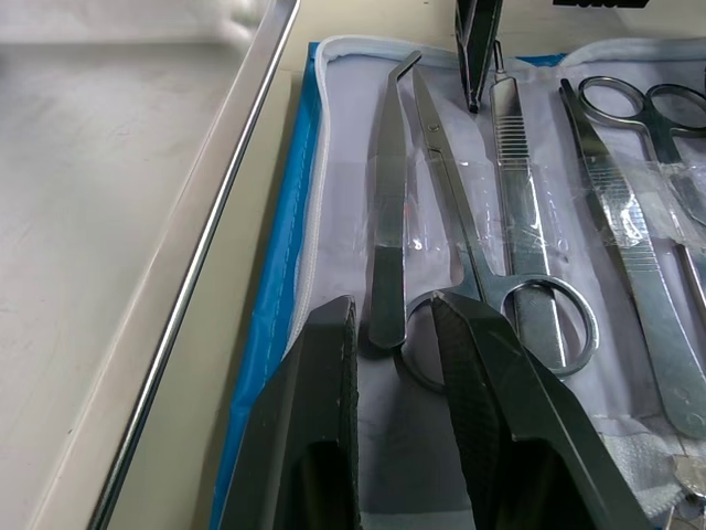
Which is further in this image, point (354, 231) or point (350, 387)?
point (354, 231)

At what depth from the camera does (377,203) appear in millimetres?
126

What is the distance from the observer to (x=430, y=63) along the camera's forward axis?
0.544 ft

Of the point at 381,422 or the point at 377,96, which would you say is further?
the point at 377,96

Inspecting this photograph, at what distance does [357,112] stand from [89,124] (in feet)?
0.339

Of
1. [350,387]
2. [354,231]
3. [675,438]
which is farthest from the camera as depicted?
[354,231]

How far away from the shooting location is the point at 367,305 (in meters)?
0.108

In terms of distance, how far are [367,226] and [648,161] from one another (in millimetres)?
90

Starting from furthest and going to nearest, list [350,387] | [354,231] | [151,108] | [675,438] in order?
[151,108], [354,231], [675,438], [350,387]

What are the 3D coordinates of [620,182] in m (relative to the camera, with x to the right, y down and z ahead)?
(0.079, -0.025, 0.127)

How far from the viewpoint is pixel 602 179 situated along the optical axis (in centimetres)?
12.9

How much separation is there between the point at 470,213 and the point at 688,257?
5.6 centimetres

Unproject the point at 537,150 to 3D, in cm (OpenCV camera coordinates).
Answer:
(5.8, -3.7, 13.7)

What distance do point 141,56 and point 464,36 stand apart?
5.45 inches

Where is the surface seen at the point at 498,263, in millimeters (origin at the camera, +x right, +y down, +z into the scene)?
(38, -1, 114)

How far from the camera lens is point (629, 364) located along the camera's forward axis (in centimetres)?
9.9

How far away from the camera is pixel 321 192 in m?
0.133

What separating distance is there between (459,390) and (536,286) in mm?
46

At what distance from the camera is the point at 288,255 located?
0.113m

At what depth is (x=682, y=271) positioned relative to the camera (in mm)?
110

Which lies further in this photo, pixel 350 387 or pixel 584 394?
pixel 584 394

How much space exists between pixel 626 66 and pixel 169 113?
17.4 cm

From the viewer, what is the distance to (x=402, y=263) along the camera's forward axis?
0.113m
